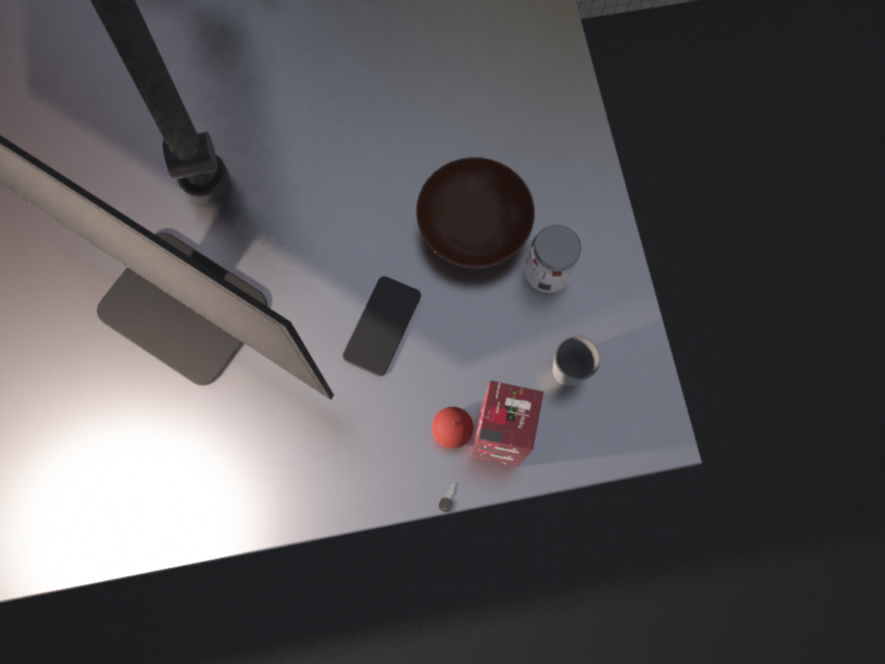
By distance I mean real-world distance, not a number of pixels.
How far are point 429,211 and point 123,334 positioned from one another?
19.72 inches

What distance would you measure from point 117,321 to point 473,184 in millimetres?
587

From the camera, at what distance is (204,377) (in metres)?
1.23

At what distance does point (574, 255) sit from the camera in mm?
1183

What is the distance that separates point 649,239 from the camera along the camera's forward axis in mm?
2083

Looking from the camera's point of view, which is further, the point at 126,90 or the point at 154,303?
the point at 126,90

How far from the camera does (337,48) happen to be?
1.39m

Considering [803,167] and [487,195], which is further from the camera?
[803,167]

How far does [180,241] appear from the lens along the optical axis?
1286mm

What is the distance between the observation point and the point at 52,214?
1136 mm

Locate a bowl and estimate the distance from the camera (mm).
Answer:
(475, 212), 1311 mm

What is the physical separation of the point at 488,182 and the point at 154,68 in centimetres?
52.0

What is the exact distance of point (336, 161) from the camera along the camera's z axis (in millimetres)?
1336

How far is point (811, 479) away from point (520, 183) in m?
1.14

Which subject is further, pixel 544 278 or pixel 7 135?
pixel 7 135

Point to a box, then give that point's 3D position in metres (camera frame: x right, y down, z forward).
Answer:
(507, 423), at (0.081, 0.115, 1.035)

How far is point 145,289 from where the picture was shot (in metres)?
1.26

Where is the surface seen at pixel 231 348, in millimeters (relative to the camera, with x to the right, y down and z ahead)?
(-316, 24, 1241)

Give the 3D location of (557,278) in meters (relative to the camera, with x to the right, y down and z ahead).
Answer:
(0.168, -0.079, 1.209)
